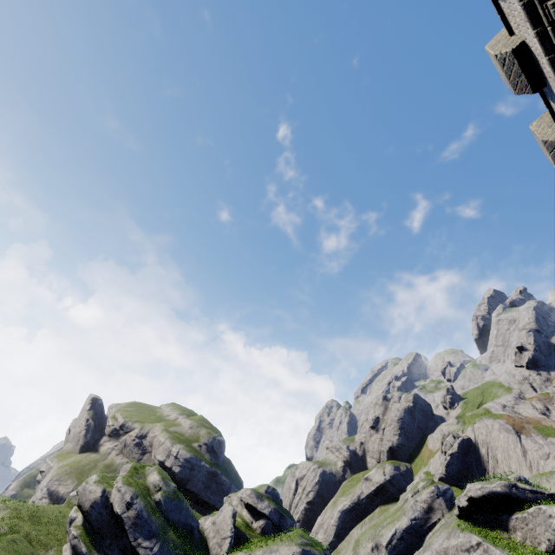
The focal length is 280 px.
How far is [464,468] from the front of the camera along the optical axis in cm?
5122

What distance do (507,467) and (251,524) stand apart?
1766 inches

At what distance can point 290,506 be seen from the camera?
2506 inches

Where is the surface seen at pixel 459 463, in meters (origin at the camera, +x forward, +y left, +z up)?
(50.62, -33.14, -33.93)

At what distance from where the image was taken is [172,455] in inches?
2040

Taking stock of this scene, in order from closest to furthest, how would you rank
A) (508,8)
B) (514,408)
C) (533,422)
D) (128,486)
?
(508,8) < (128,486) < (533,422) < (514,408)

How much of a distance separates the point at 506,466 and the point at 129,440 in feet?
233

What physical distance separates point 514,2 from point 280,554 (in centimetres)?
3871

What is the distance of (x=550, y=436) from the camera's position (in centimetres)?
4894

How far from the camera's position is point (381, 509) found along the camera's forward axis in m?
55.1

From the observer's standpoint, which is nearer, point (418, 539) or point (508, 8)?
point (508, 8)

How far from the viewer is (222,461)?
60.5 metres

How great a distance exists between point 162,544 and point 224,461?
38.3 metres

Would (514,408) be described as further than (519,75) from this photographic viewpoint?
Yes

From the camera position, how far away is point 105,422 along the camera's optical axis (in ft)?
216

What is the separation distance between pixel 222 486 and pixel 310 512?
21.7 meters

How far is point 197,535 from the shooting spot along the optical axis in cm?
3122

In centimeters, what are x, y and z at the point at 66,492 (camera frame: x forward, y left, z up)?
(4672, 3555, -3613)

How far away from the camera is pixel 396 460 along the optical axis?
66062mm

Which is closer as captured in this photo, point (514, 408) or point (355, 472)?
point (514, 408)

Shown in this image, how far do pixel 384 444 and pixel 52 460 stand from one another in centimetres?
7235

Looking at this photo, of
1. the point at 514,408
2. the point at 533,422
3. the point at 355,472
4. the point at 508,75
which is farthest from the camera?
the point at 355,472

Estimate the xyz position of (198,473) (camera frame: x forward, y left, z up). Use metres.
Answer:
(51.06, 14.60, -35.98)
